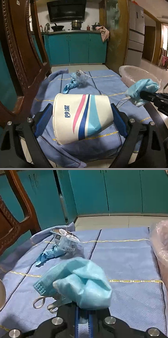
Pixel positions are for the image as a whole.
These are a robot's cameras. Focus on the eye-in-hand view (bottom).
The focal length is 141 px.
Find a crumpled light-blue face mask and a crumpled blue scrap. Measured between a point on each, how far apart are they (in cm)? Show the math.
Crumpled light-blue face mask: at (83, 283), depth ≈ 9.6 cm
Crumpled blue scrap: at (49, 253), depth ≈ 38.6 cm
Difference in the image plane ≈ 10.1 cm
Depth difference = 38.6 - 9.6 = 29.0 cm
Straight-line distance = √(difference in the image plane² + depth difference²) = √(10.1² + 29.0²) = 30.7 cm
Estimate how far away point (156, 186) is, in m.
1.307
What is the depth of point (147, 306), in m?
0.208
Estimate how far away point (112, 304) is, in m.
0.228
